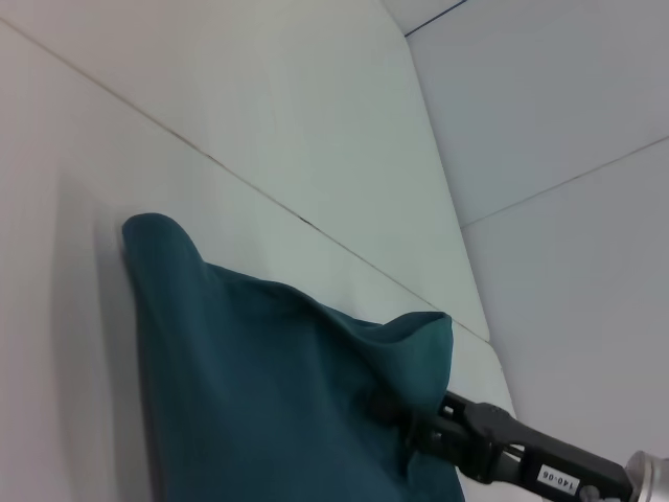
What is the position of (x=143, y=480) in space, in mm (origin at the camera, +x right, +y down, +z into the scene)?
(-76, 93, 266)

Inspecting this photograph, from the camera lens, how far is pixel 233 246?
392 millimetres

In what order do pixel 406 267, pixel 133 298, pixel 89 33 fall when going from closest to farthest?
pixel 133 298, pixel 89 33, pixel 406 267

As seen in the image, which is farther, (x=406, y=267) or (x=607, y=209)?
(x=607, y=209)

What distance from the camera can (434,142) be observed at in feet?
3.280

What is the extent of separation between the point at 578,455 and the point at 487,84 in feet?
2.367

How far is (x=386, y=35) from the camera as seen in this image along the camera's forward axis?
98.7 centimetres

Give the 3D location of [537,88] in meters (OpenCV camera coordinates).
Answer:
(0.309, -0.247, 0.946)

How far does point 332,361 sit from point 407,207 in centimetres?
38.1

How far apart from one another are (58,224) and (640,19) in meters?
0.872

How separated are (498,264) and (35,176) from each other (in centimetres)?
72.7

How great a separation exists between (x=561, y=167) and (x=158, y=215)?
71.6cm

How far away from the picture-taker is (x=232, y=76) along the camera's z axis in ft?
1.572

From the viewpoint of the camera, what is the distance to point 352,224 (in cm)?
58.0

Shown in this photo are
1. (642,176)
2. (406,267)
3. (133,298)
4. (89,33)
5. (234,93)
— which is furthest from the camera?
(642,176)

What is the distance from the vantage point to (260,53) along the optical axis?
1.782ft

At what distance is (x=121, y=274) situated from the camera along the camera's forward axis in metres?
0.300

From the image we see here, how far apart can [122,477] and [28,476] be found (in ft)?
0.139

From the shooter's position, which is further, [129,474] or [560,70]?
[560,70]

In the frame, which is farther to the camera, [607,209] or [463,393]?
[607,209]

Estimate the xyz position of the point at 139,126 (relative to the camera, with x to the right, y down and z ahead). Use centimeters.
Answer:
(-10.5, -7.2, 35.7)

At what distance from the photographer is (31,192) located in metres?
0.273

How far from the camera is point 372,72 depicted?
0.839 metres
